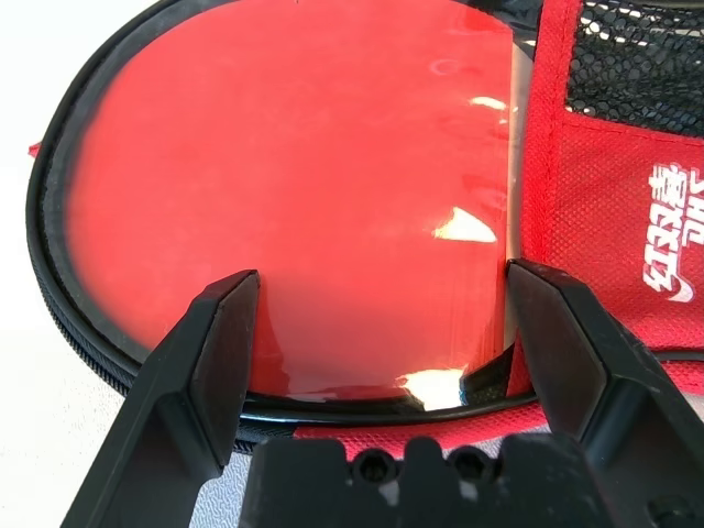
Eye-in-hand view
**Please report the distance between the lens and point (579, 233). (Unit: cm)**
11.7 centimetres

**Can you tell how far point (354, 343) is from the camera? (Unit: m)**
0.111 metres

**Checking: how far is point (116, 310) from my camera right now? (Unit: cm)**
11.9 centimetres

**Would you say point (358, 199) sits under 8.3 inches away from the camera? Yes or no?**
yes

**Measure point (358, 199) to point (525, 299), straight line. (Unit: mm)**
53 millimetres

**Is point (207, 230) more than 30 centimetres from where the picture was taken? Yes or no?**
no

